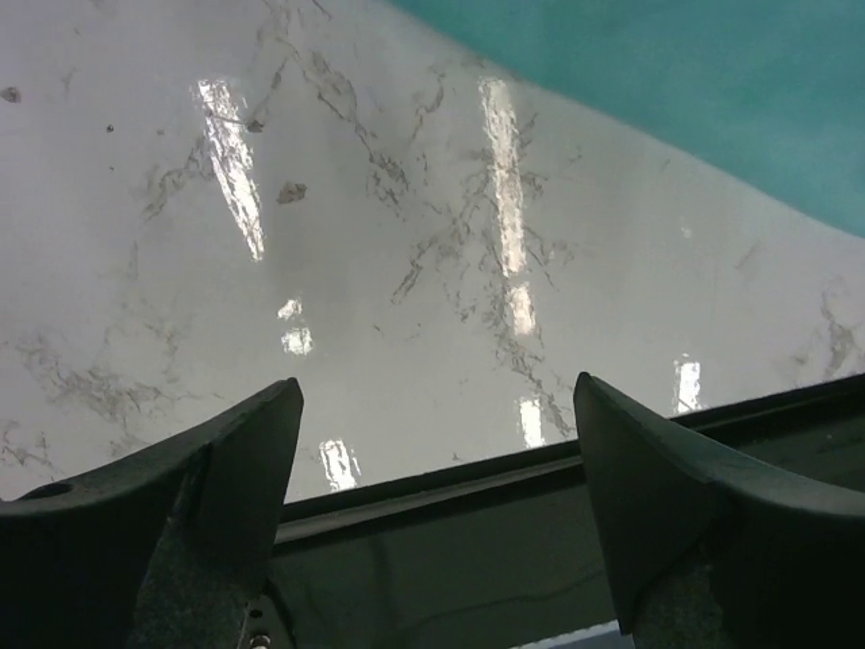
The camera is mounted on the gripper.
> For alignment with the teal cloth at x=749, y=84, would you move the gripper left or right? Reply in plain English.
right
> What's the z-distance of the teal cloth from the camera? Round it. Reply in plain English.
It's roughly 0.20 meters from the lens.
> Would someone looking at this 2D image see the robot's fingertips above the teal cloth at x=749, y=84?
No.
